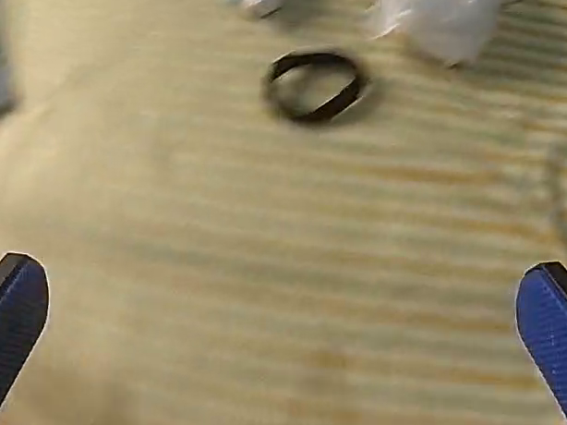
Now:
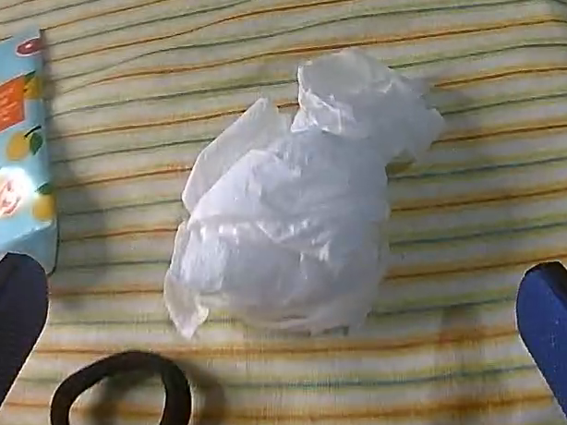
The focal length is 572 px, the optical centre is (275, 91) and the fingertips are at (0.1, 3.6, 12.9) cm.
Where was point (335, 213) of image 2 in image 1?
out of view
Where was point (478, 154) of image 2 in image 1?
[544, 13]
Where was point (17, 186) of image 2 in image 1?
out of view
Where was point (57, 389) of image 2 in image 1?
[272, 64]
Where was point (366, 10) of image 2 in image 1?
out of view
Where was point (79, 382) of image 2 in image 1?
[289, 62]
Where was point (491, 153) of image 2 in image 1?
[552, 15]
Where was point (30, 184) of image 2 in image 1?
out of view
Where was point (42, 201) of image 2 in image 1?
out of view
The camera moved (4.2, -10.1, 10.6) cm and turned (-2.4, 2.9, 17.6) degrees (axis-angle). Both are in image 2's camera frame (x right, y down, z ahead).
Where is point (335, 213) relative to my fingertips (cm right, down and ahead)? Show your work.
Same point in image 1: out of view, so can't triangulate
Depth ~ 11.9 cm
Right of the camera = (x - centre x) * depth / focal length = (335 - 275) * 11.9 / 572 = 1.2 cm
Down from the camera = (y - centre y) * depth / focal length = (213 - 91) * 11.9 / 572 = 2.5 cm
Offset = (right, down, depth) - fingertips = (1.2, 2.5, 11.9) - (0.1, 3.6, 12.9) = (1.1, -1.1, -1.0) cm
Would the fingertips close on that exact spot? maybe
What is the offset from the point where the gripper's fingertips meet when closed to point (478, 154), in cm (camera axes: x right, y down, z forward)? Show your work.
Same point in image 1: (544, 13)
Lens distortion: too large to triangulate
Depth ~ 14.9 cm
Right of the camera ~ 5.6 cm
Down from the camera ~ 1.7 cm
Offset = (right, down, depth) - fingertips = (5.6, 1.7, 14.9) - (0.1, 3.6, 12.9) = (5.5, -1.9, 2.0) cm
Would the fingertips close on that exact spot? no
